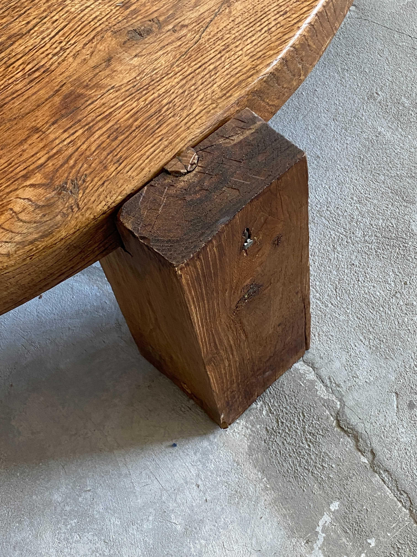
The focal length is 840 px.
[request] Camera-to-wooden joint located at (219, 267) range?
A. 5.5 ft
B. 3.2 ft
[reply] B. 3.2 ft
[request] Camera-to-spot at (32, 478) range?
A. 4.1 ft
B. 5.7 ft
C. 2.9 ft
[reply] A. 4.1 ft
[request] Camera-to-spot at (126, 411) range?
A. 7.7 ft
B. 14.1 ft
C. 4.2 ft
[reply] C. 4.2 ft
